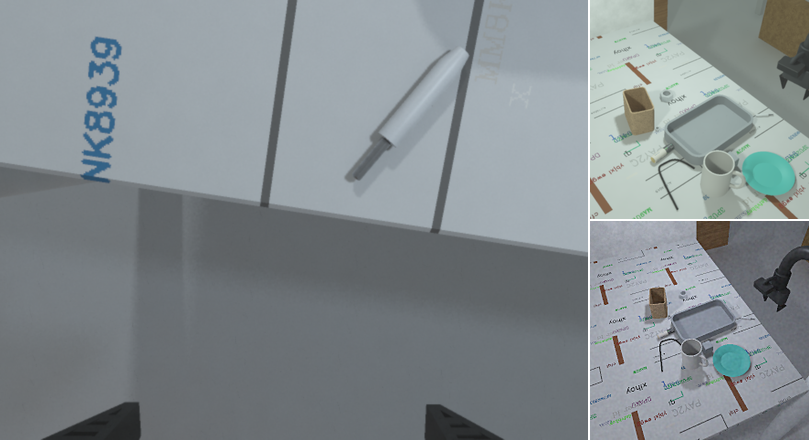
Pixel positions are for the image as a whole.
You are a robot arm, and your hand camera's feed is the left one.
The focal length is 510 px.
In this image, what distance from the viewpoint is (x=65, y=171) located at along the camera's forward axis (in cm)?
20.0

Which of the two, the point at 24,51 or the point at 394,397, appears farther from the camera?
the point at 394,397

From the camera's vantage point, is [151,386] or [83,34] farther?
[151,386]

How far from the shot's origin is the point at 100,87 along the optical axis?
0.636ft

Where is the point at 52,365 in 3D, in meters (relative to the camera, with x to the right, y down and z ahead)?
(-0.545, 0.332, 1.190)

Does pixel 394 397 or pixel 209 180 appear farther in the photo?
pixel 394 397

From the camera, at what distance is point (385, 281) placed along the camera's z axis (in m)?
1.111

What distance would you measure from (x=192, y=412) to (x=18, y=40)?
1121 millimetres

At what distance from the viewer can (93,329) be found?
3.840ft

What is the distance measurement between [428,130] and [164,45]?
0.334 ft

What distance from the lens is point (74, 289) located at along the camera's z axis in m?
1.160

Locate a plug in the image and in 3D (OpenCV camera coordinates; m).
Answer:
[415, 107], at (0.043, -0.040, 0.179)

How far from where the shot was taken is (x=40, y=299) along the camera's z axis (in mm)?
1168

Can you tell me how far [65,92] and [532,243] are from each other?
18.5cm

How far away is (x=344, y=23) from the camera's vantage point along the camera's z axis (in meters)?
0.185

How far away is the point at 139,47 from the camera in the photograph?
0.626ft

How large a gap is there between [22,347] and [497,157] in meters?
1.253

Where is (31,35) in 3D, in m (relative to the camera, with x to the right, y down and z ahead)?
(-0.096, -0.067, 0.193)
